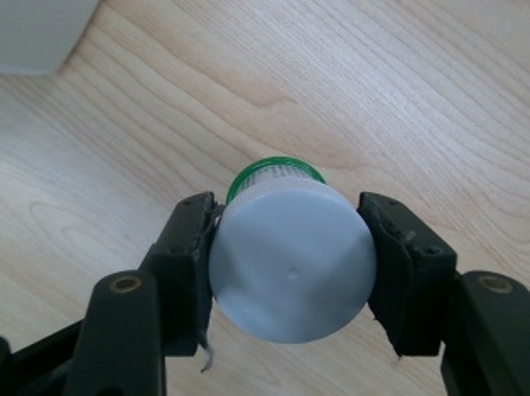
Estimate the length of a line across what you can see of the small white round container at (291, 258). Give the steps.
Actual size ~ 3.8 cm
Edge pixels: (218, 230), (373, 278)
Size in pixels = sqrt((373 - 218)**2 + (278 - 230)**2) = 162 px
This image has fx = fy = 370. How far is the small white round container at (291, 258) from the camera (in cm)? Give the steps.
Depth = focal length * actual size / size in pixels = 370 * 3.8 / 162 = 8.7 cm
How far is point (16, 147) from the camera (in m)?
0.190
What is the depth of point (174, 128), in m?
0.184
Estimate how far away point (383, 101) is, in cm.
17.7
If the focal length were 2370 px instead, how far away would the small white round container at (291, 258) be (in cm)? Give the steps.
Depth = focal length * actual size / size in pixels = 2370 * 3.8 / 162 = 55.6 cm
